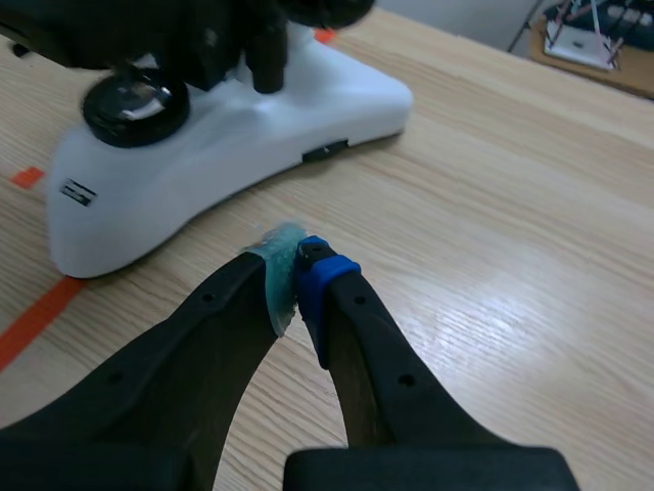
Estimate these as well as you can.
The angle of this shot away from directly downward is 31°.
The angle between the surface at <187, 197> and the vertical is 3°.
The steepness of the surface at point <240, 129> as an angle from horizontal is 40°.
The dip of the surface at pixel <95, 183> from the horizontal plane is 24°.
